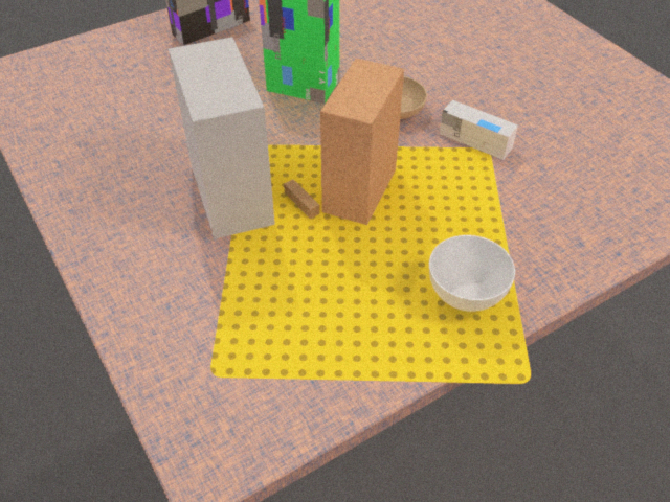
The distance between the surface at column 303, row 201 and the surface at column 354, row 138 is 138 millimetres.
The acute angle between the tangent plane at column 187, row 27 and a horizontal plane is 90°.
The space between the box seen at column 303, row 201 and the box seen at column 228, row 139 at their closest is 28 millimetres.
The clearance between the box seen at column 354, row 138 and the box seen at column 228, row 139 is 65 millimetres.
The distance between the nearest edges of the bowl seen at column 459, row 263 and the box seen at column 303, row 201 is 177 millimetres.
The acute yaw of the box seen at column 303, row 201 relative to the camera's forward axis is 36°.
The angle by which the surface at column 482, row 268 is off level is 51°.
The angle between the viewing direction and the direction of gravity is 42°.
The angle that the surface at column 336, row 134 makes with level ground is 90°.
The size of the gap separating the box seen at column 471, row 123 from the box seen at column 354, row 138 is 104 millimetres.
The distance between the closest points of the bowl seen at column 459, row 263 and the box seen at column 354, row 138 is 114 millimetres.
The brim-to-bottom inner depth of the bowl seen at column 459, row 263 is 48 millimetres.
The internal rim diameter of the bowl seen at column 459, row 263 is 95 millimetres.
